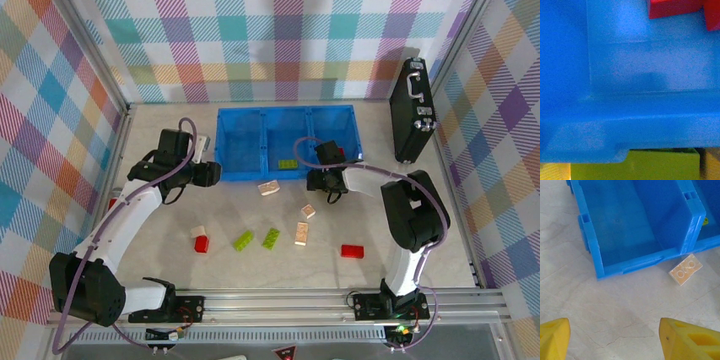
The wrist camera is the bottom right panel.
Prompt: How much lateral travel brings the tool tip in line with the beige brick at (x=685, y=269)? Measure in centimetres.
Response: Right 13.6 centimetres.

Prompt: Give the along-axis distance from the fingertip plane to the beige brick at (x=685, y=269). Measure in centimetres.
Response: ~18.0 centimetres.

